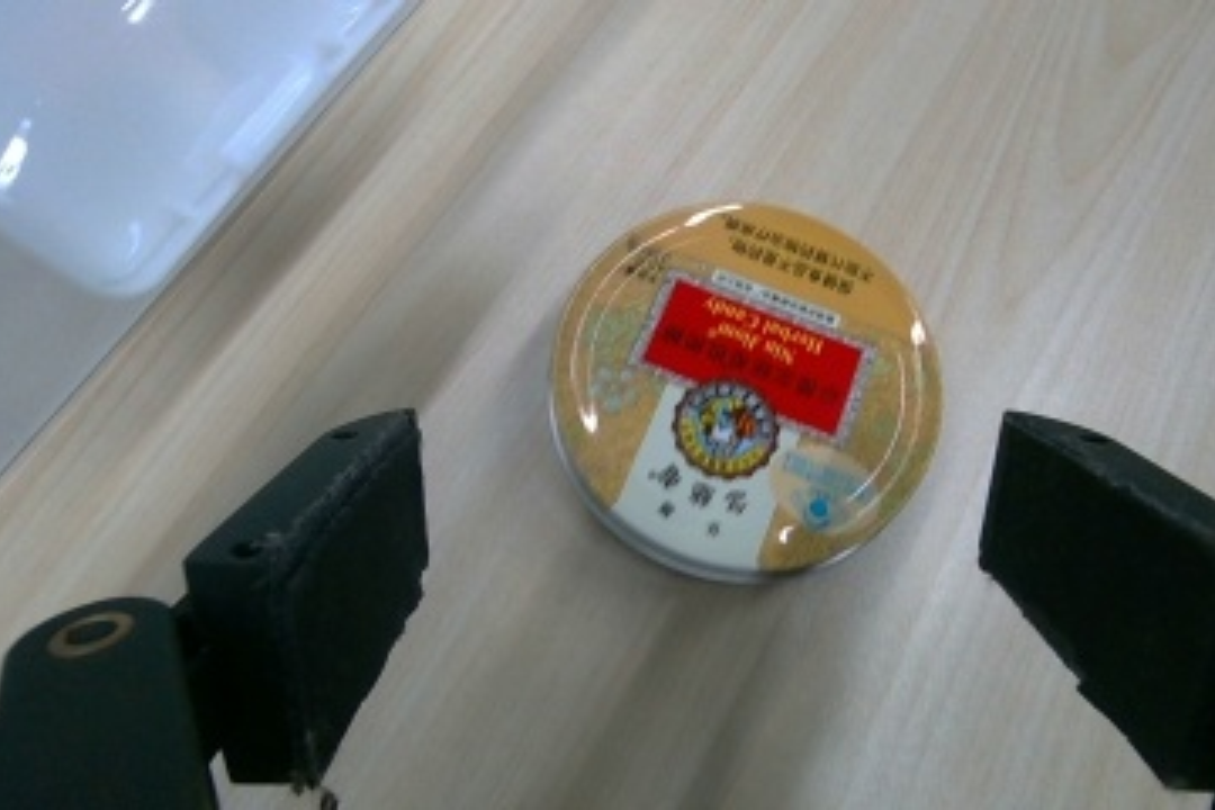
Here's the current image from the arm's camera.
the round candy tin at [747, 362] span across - 69 mm.
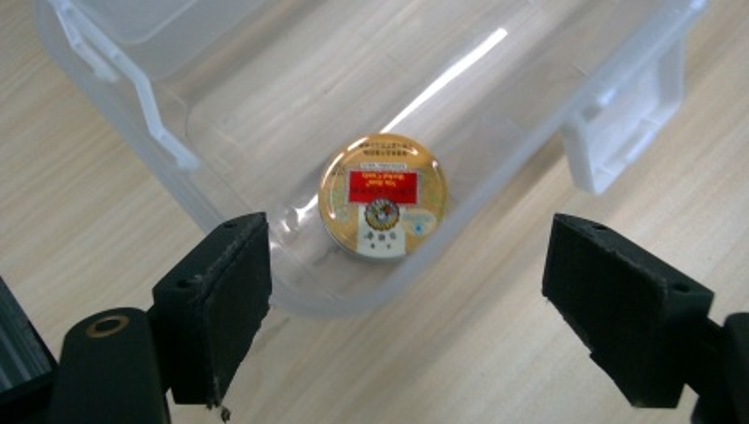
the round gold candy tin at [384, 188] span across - 69 mm.
